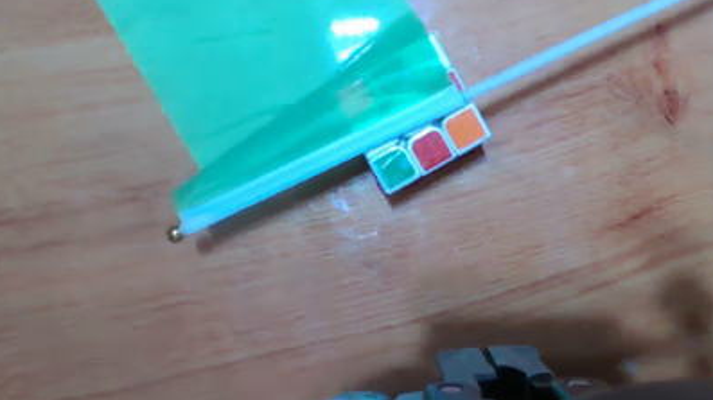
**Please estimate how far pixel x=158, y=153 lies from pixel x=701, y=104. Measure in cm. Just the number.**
27.3

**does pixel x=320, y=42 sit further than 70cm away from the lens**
no

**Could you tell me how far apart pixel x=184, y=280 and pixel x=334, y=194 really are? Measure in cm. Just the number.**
8.8

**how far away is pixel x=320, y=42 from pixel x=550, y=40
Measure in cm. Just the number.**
11.5

